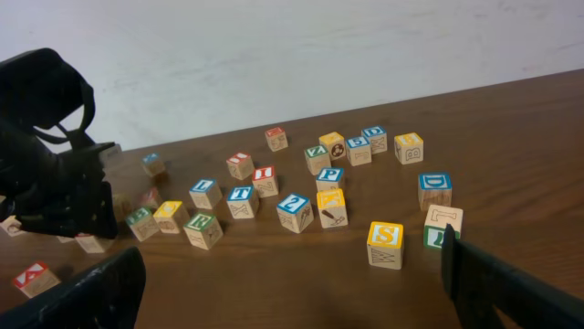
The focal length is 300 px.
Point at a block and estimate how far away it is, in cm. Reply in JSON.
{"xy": [386, 232], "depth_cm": 27.8}
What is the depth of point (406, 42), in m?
0.539
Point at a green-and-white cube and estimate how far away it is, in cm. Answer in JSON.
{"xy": [203, 231], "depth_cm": 34.1}
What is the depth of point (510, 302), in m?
0.068
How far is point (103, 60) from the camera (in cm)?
58.5
